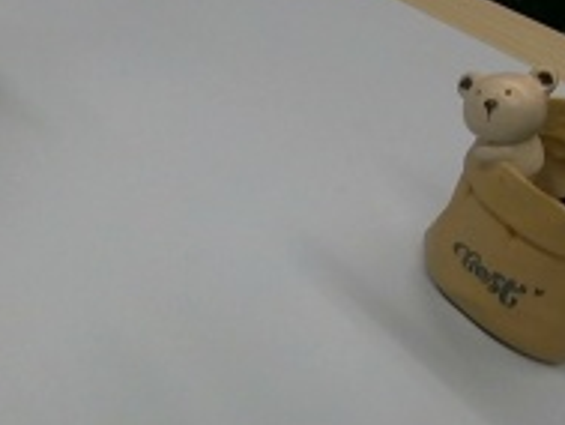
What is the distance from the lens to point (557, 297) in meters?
0.236

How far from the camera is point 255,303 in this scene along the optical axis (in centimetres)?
27.6

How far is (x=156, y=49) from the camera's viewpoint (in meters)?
0.436

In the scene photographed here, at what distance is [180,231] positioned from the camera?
0.307 meters

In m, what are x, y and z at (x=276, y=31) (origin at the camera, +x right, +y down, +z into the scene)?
(-0.005, -0.128, 0.463)

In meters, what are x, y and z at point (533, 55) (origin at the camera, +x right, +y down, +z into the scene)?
(0.184, -0.115, 0.490)

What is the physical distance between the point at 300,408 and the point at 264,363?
24 millimetres

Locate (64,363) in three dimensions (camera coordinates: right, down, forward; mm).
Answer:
(-85, 59, 247)

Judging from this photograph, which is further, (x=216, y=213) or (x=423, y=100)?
(x=423, y=100)

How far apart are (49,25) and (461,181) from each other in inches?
12.97

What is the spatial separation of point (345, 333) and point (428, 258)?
2.04 inches

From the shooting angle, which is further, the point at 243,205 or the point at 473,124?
the point at 243,205

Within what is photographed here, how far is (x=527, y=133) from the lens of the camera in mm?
225

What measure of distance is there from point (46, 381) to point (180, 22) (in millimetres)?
302

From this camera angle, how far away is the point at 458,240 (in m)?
0.259

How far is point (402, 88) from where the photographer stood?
0.413 meters

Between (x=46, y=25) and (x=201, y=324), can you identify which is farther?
(x=46, y=25)

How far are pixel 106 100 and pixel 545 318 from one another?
0.271 metres

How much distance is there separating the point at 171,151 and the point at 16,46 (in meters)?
0.162

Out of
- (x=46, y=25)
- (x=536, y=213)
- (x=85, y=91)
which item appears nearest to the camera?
(x=536, y=213)

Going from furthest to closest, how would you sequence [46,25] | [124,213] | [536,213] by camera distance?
[46,25] → [124,213] → [536,213]

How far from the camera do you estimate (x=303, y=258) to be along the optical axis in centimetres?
29.8

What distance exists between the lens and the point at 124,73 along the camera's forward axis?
41.2 centimetres
